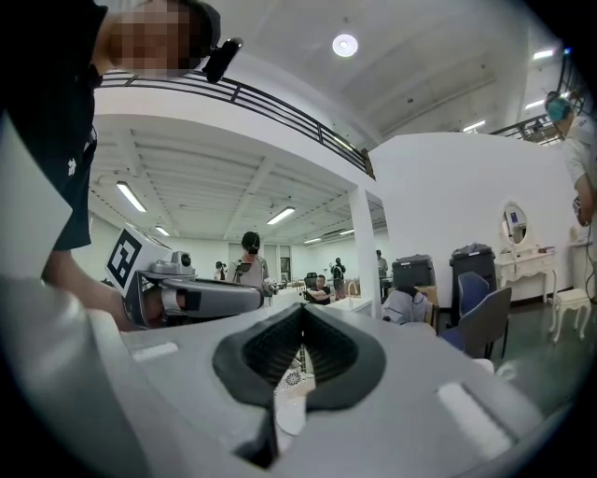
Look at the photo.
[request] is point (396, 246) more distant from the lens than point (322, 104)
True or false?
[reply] false
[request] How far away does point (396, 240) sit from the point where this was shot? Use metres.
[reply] 2.42
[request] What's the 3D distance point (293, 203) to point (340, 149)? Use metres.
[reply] 1.55
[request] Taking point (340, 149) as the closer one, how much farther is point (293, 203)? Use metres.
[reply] 0.82
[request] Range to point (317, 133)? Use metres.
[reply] 2.16
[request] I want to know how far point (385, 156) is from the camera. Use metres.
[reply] 2.66
